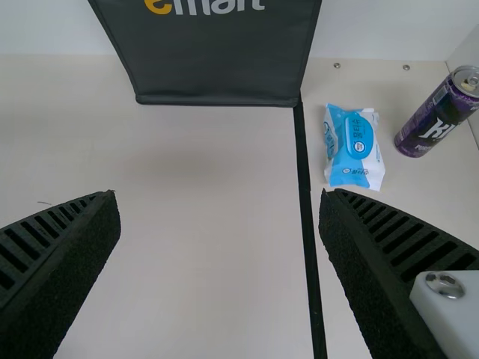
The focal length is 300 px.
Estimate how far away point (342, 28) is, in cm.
53.2
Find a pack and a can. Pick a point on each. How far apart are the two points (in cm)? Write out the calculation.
Pack: pixel (355, 162), depth ≈ 43.4 cm
Can: pixel (453, 102), depth ≈ 37.9 cm
Offset across the image ≈ 13.1 cm
Depth offset = 43.4 - 37.9 = 5.5 cm
Straight-line distance = √(offset across the image² + depth offset²) = √(13.1² + 5.5²) = 14.2 cm
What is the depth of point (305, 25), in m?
0.396
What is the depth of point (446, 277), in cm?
6.2
